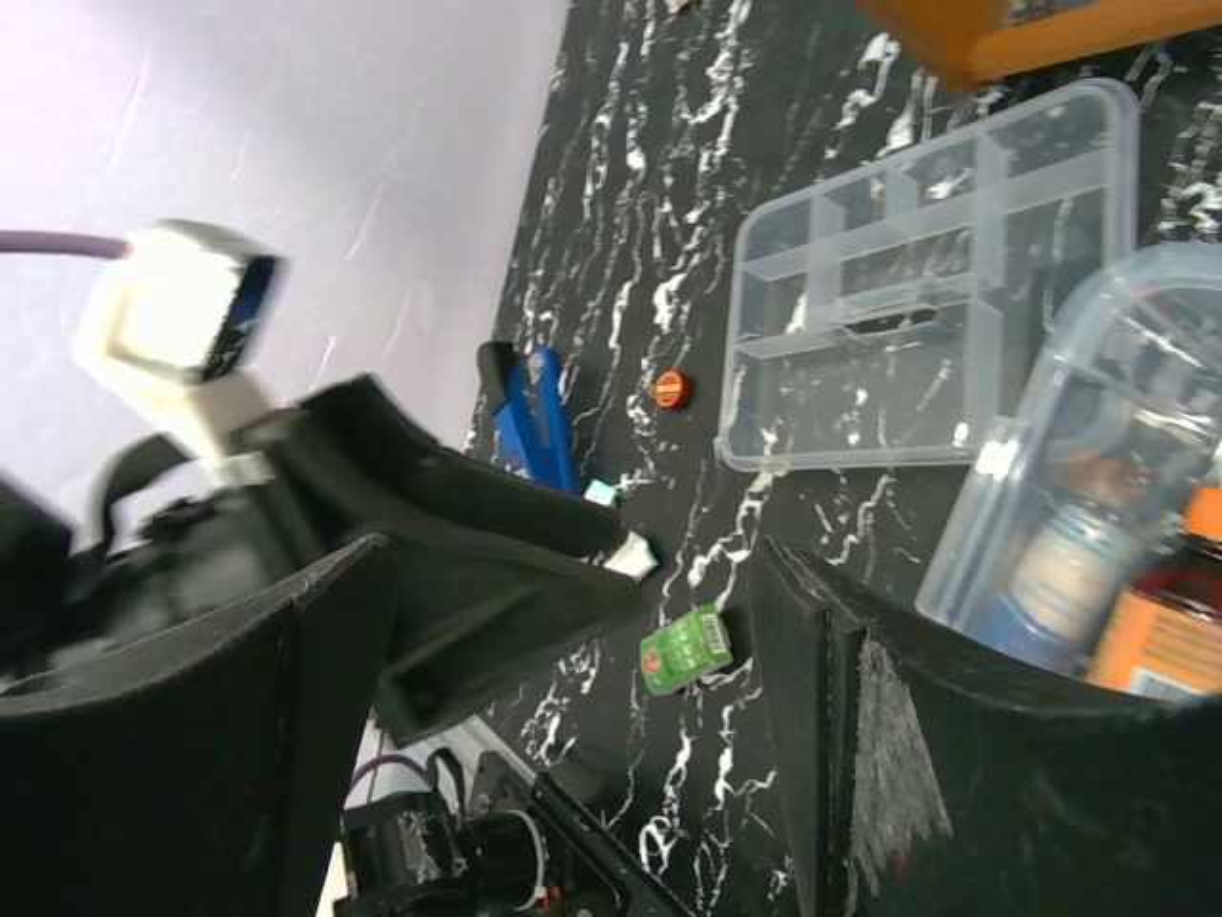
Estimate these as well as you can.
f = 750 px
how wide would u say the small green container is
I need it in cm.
3.4 cm
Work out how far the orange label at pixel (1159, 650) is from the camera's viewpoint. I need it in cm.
23.3 cm
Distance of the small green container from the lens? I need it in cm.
42.7 cm
